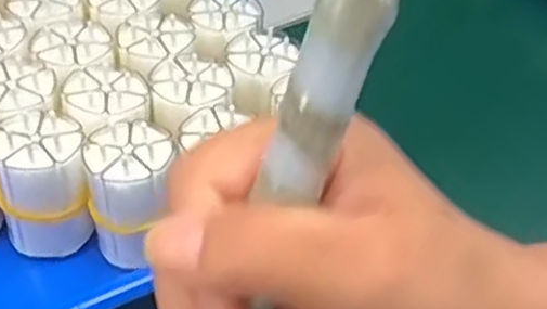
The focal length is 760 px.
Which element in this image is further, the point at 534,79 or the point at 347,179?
the point at 534,79

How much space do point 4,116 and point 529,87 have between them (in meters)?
0.433

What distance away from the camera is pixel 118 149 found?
1.044ft

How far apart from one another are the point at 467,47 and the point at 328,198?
48.1cm

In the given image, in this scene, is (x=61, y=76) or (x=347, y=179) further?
(x=61, y=76)

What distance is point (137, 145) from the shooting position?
12.54 inches

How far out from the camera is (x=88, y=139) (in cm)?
32.3

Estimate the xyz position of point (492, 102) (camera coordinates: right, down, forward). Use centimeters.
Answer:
(18.8, -4.5, 65.1)

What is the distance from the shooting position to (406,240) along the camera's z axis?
186 millimetres

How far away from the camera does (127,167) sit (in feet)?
1.019

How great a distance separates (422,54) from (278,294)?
52.7 cm

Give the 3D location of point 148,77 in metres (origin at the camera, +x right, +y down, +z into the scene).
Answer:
(-0.058, -0.036, 0.356)

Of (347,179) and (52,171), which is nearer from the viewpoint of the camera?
(347,179)

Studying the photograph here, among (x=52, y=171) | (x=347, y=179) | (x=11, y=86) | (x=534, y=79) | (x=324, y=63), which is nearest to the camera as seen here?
(x=324, y=63)

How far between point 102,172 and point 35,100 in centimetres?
6.0

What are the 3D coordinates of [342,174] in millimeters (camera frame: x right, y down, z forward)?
(18, 5, 193)

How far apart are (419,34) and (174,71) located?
14.14 inches

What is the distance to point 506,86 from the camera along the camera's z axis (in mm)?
632

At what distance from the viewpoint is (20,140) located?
1.050 ft

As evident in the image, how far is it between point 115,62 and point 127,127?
4.9 centimetres

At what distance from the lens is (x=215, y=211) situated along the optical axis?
0.188m

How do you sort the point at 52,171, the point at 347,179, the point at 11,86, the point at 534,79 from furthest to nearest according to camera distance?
1. the point at 534,79
2. the point at 11,86
3. the point at 52,171
4. the point at 347,179

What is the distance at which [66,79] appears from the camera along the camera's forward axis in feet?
1.153
